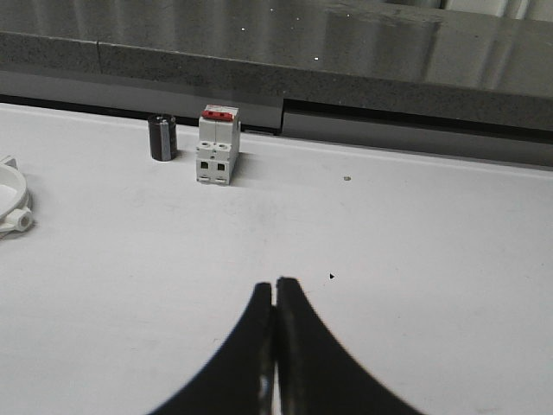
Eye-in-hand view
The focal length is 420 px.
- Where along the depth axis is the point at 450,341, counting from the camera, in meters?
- 0.31 m from the camera.
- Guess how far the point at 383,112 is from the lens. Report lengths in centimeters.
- Approximately 55 cm.
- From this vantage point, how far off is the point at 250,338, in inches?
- Estimated at 3 in.
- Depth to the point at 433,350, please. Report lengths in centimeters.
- The depth is 30 cm.
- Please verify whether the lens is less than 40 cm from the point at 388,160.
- No
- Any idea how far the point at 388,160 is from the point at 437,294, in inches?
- I get 9 in.
